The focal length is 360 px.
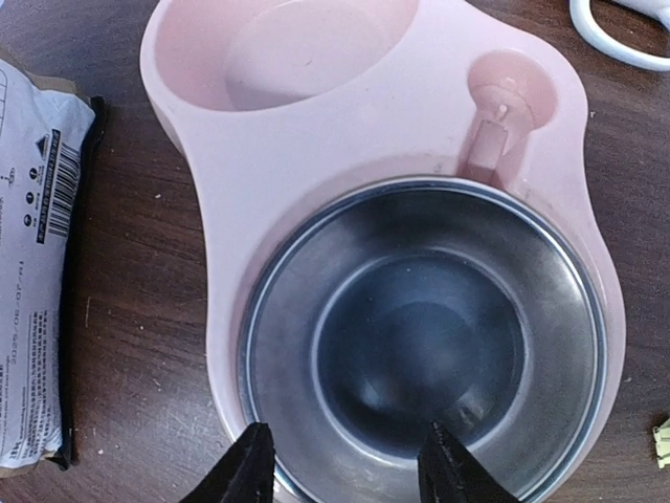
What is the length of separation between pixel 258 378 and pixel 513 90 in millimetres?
132

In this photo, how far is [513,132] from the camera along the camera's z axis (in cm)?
10.6

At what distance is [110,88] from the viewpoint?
19.4 cm

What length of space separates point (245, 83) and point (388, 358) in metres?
0.152

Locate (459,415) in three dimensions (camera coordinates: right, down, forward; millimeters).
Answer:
(45, 63, 119)

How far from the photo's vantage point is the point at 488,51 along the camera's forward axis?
0.106 metres

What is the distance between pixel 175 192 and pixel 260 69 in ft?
0.260

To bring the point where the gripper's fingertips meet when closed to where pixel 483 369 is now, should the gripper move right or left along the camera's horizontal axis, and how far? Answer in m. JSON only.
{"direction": "right", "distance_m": 0.051}

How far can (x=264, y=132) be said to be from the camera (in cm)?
11.3

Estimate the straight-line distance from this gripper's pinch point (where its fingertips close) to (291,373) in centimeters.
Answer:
3.3

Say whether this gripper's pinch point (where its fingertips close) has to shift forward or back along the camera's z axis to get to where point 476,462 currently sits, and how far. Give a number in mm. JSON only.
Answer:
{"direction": "back", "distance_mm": 26}

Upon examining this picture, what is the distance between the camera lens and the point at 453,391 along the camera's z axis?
0.122m

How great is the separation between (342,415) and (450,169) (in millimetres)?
93

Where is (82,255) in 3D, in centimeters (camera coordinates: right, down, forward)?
(-15.7, 0.4, 17.8)

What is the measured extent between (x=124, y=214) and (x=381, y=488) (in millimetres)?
186

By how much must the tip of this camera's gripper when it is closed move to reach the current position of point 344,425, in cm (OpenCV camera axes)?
(0.0, 1.0, 2.7)

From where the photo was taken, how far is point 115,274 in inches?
6.75

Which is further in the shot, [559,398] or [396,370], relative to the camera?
[396,370]

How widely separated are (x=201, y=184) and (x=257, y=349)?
0.058 m

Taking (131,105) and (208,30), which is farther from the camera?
(131,105)

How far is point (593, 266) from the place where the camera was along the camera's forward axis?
3.55 inches

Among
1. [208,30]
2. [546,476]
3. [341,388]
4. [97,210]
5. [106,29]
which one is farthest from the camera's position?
[106,29]

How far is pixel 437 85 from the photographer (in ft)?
0.350

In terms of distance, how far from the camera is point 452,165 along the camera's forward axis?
0.339ft

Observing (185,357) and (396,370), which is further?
(185,357)

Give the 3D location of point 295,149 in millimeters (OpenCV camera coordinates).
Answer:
(-14, -32, 110)

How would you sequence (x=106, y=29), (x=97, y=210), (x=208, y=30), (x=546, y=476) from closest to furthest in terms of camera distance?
(x=546, y=476) → (x=208, y=30) → (x=97, y=210) → (x=106, y=29)
